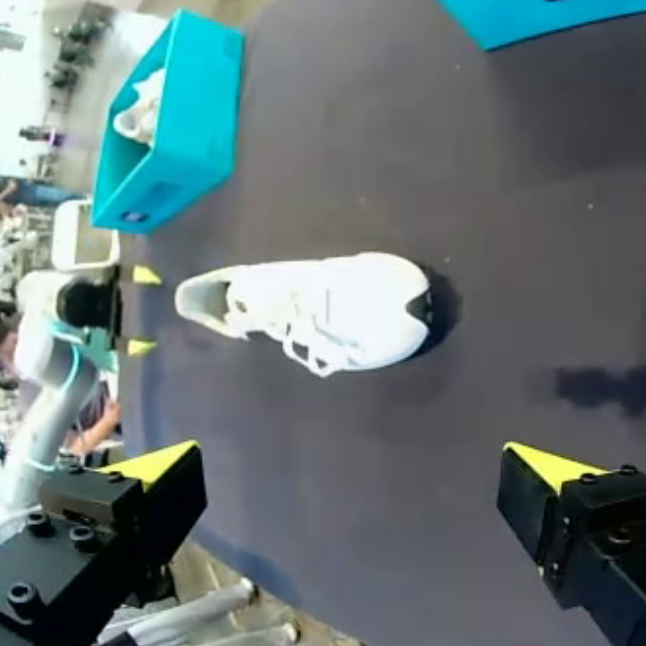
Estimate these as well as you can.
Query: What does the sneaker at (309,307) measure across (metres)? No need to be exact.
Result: 0.10 metres.
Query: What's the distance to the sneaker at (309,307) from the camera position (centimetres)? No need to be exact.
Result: 35 centimetres.
